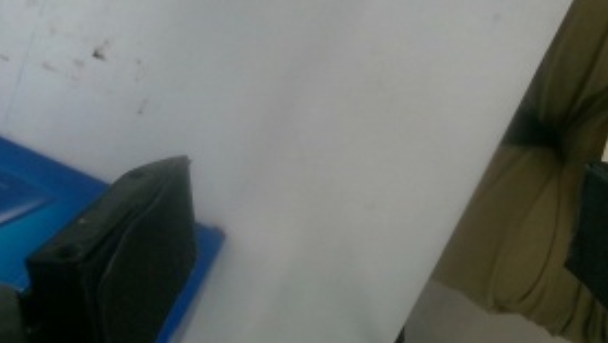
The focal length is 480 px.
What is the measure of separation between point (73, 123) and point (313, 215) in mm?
165

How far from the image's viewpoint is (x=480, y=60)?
0.294 m

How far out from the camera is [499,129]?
303mm

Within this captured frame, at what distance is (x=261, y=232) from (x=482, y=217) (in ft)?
0.780

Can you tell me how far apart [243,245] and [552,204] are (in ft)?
0.995

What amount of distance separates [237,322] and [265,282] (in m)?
0.036

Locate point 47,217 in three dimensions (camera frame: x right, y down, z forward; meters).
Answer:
(-0.129, 0.023, 0.249)

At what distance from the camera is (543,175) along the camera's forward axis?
0.459 metres

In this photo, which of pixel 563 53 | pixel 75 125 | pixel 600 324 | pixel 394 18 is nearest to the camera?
pixel 394 18

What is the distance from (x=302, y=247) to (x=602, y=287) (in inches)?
9.79

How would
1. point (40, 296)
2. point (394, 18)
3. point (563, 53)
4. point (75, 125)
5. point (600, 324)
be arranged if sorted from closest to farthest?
point (40, 296) → point (394, 18) → point (75, 125) → point (563, 53) → point (600, 324)

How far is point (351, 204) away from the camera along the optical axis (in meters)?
0.318

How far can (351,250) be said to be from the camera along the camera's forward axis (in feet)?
1.067

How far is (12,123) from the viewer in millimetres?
312

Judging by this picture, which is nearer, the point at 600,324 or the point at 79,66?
the point at 79,66

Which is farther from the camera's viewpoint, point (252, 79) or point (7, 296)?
point (252, 79)

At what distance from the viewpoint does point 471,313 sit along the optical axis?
102.7 centimetres

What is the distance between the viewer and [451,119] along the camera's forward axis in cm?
30.2

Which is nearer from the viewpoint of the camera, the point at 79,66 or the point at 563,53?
the point at 79,66

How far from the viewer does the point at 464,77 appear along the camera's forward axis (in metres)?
0.296

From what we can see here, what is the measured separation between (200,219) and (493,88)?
0.211m

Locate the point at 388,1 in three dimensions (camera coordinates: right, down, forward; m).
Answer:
(0.052, -0.106, 0.287)

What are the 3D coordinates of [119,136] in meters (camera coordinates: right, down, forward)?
(-0.118, -0.023, 0.312)
